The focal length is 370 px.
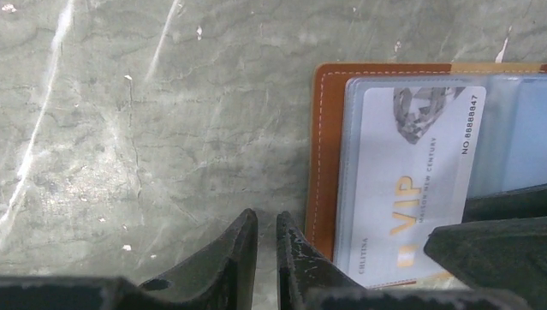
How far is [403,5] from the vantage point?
0.469 feet

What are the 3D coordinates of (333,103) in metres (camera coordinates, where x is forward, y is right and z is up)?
(0.143, 0.023, 0.020)

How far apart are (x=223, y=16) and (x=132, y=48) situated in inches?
1.33

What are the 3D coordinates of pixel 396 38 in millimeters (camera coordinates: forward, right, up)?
(146, 49, 46)

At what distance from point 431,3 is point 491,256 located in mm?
98

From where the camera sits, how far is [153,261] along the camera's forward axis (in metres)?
0.15

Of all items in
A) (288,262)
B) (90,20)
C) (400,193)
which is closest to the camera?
(288,262)

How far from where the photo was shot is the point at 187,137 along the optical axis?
14.3cm

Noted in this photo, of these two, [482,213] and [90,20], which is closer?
[90,20]

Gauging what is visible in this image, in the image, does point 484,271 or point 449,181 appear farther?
point 449,181

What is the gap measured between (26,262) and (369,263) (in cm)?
14.1

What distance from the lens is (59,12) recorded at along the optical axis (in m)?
0.12

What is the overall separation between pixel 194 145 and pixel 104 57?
1.71 inches

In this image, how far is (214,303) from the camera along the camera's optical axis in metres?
0.06

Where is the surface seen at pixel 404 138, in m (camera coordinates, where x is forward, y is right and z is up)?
(0.145, 0.052, 0.007)

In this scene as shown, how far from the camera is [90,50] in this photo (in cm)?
12.9

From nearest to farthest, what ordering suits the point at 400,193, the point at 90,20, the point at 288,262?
the point at 288,262
the point at 90,20
the point at 400,193

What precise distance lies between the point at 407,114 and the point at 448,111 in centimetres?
1.8

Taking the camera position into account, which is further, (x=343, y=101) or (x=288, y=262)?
(x=343, y=101)

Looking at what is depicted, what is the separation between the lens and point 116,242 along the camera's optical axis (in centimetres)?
14.9

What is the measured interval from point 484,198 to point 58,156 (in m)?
0.17

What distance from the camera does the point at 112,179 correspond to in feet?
0.47

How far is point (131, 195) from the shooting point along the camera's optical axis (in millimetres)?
145
